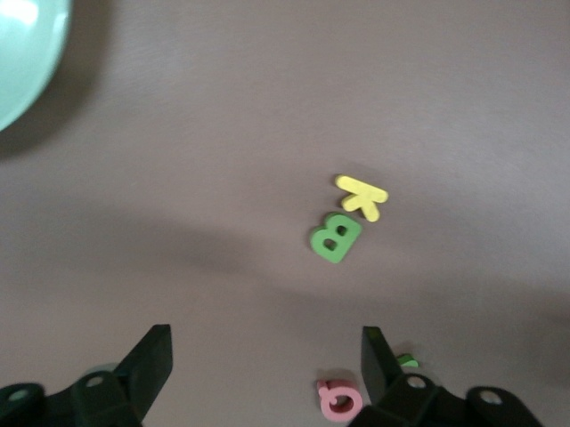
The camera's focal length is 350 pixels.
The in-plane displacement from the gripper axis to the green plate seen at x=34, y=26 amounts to 13 centimeters to the left and 16 centimeters up.
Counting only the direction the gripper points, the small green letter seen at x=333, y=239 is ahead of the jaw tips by 7 centimeters.
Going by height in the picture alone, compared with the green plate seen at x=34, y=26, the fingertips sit lower.
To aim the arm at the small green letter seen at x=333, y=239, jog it 4 centimeters to the right and 4 centimeters up.
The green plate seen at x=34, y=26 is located 21 centimeters from the end effector's fingertips.
